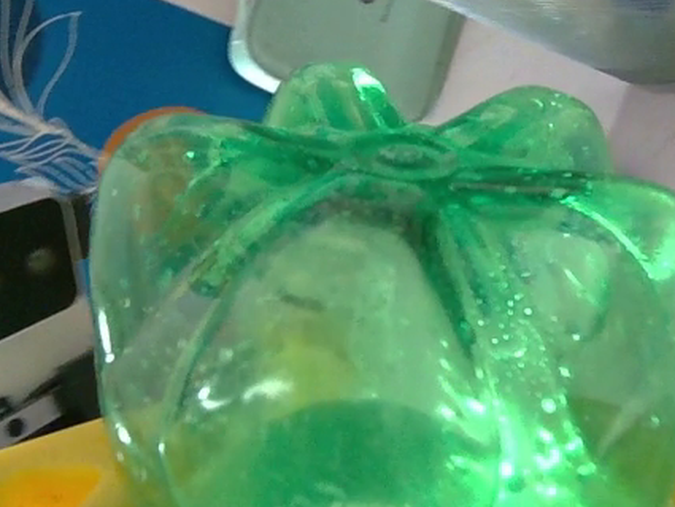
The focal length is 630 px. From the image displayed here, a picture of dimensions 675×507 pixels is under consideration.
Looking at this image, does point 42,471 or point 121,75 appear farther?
point 121,75

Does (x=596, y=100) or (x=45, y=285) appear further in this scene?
(x=596, y=100)

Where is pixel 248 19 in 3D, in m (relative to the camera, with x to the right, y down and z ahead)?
(-0.087, -0.229, 0.599)

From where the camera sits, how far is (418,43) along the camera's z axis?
26.05 inches

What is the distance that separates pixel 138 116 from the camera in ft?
2.29

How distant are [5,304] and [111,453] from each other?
0.14 meters

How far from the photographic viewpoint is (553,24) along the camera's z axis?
334 mm

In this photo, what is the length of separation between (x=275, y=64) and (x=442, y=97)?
18.9 centimetres

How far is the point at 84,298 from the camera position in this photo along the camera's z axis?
213 mm

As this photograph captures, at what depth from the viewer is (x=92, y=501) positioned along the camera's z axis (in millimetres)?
69

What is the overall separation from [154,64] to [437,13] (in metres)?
0.32

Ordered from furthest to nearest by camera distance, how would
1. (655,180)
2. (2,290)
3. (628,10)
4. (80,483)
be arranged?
(655,180) > (628,10) > (2,290) > (80,483)

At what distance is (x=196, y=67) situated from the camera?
0.71 meters

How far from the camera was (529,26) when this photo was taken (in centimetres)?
34.2

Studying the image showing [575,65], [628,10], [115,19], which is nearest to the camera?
[628,10]

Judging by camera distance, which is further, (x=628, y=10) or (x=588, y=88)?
(x=588, y=88)

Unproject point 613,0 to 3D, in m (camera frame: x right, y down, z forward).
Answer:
(0.139, -0.127, 0.299)

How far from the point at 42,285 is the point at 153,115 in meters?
0.54

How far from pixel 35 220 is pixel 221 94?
0.56m

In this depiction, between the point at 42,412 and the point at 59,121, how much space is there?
0.54 metres

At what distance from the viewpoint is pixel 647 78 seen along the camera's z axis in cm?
37.4

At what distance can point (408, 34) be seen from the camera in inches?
25.84

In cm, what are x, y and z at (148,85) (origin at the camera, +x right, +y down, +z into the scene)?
(-21.2, -19.0, 69.7)
